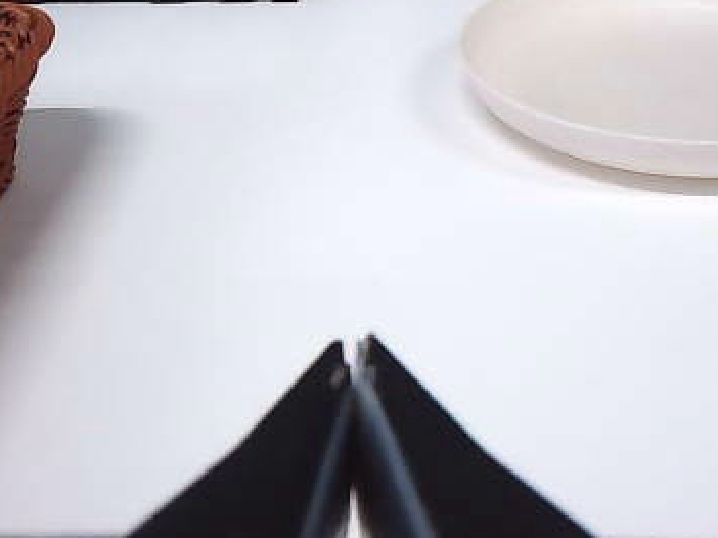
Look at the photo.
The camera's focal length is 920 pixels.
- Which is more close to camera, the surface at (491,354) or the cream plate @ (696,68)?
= surface at (491,354)
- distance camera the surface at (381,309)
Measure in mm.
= 314
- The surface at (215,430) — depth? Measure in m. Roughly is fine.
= 0.28
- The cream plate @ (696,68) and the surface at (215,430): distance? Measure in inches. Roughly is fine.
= 11
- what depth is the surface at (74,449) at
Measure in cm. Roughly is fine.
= 27
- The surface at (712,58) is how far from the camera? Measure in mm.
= 438
